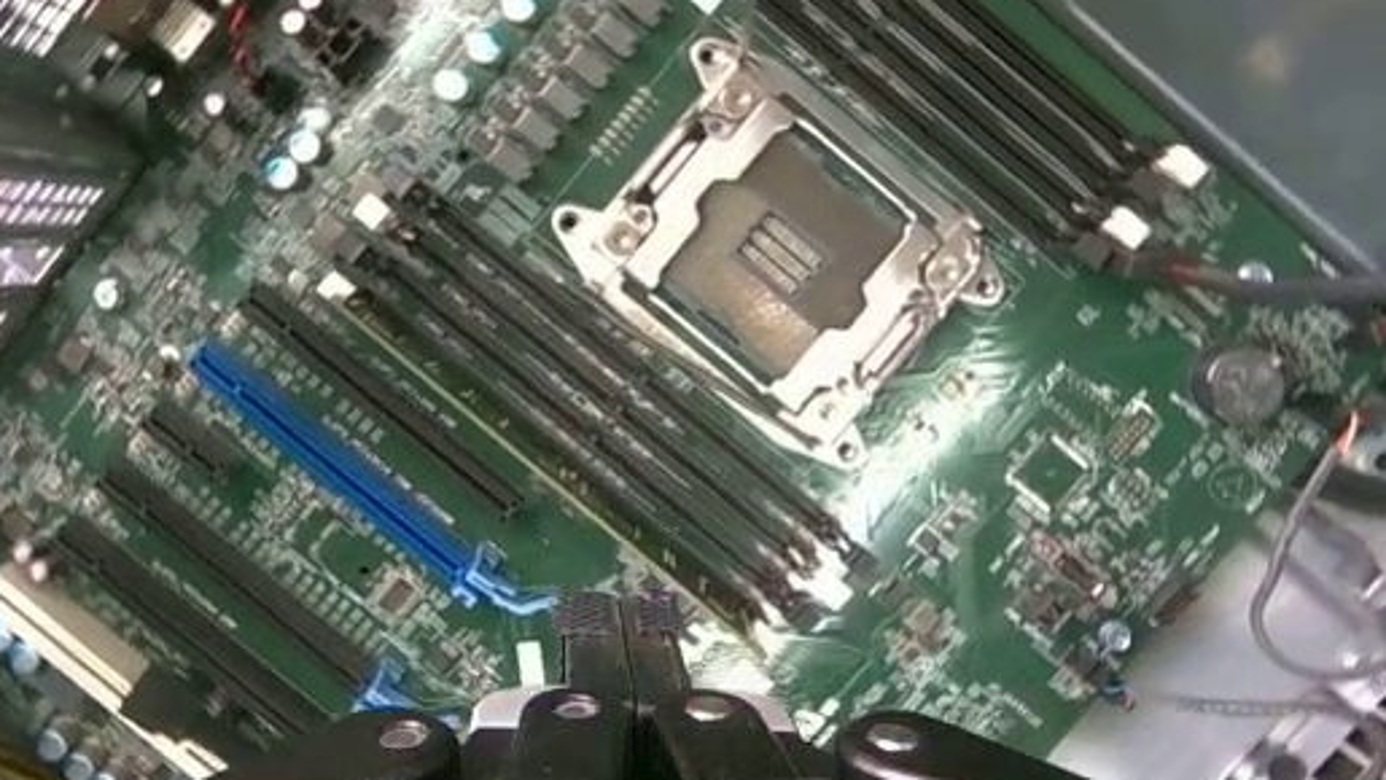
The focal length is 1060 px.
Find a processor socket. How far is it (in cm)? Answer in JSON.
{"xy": [776, 248], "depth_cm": 27.5}
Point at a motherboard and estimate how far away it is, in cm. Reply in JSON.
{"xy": [639, 221], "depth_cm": 27.5}
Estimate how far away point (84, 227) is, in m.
0.27
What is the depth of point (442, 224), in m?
0.27
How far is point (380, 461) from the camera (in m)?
0.28
